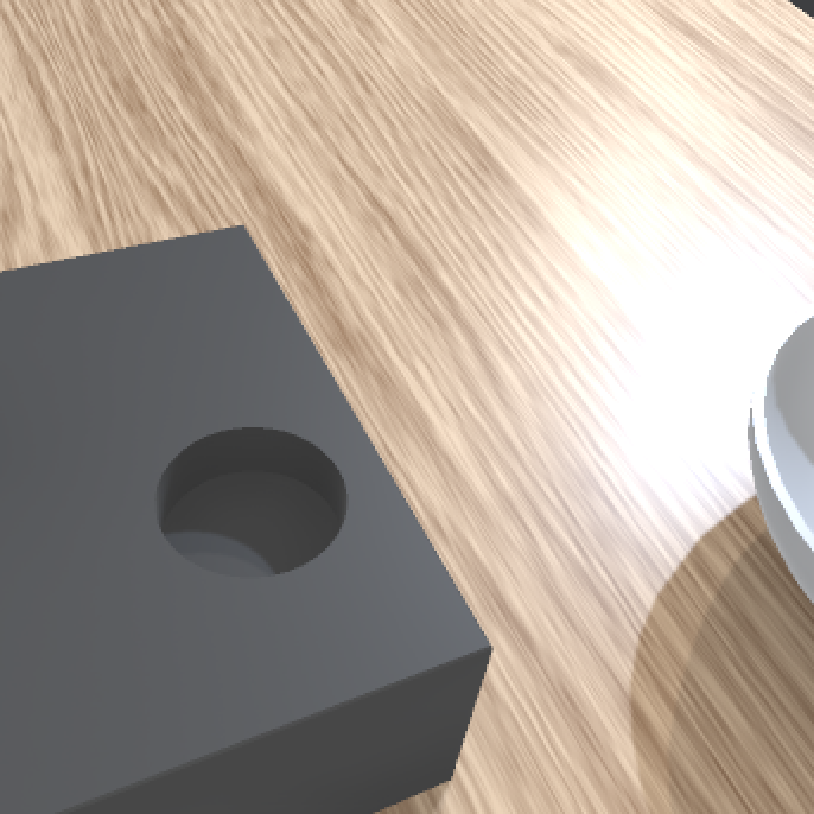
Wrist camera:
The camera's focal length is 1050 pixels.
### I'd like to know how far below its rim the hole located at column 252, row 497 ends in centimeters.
1.5 centimetres.

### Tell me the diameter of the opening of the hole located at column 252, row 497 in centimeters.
3.9 centimetres.

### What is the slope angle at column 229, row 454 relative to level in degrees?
90 deg.

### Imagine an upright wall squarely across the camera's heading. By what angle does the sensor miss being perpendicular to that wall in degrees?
44 deg.

